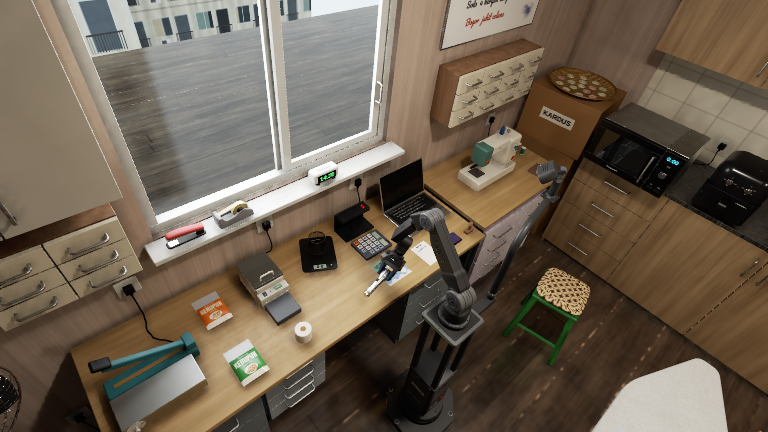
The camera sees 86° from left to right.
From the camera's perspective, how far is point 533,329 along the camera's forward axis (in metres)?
2.75

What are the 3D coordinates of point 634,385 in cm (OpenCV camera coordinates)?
(96.3, 65.2, 158.3)

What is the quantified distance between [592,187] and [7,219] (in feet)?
9.71

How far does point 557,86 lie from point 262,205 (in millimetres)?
2110

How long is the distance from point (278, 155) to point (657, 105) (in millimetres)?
2577

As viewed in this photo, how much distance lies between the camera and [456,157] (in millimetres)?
2784

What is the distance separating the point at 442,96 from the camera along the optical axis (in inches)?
86.77

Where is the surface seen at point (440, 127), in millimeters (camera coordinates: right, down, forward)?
(342, -536, 2494)

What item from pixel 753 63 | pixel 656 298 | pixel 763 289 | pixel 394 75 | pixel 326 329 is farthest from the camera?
pixel 656 298

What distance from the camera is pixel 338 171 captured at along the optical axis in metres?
2.00

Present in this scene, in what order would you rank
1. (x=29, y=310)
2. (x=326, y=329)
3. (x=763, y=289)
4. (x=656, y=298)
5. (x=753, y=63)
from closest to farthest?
(x=29, y=310)
(x=326, y=329)
(x=753, y=63)
(x=763, y=289)
(x=656, y=298)

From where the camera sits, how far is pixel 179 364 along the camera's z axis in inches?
61.13

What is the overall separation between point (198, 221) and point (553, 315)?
2348 mm

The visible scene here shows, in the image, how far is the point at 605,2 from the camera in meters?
2.79

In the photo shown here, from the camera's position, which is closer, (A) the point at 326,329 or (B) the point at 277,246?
(A) the point at 326,329

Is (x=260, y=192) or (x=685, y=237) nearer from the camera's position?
(x=260, y=192)

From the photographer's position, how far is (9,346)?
1441 millimetres

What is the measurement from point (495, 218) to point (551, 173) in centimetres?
82.9

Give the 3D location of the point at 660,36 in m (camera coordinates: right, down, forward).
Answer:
(1.774, -1.152, 2.641)

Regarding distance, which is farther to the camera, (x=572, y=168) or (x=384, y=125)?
(x=572, y=168)

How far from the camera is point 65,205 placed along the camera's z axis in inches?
41.50

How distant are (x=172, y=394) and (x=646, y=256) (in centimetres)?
281.2

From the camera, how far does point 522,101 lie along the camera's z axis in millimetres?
3042
